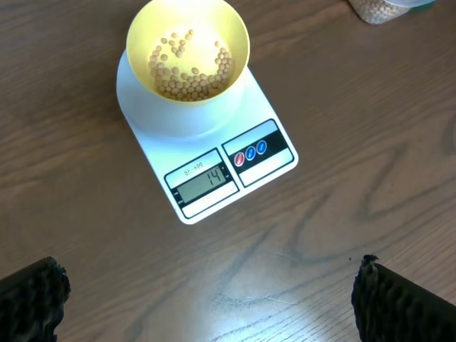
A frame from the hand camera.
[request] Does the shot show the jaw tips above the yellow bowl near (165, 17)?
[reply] No
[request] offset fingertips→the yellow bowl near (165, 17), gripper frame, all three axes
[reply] Left by 0.050 m / up by 0.075 m / forward by 0.292 m
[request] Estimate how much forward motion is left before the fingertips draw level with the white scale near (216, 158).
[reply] 0.245 m
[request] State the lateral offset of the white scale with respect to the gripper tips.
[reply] Right by 0.003 m
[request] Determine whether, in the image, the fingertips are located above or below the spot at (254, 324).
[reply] Above
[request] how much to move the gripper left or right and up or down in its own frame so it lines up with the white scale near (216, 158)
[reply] Right by 0.003 m / down by 0.066 m
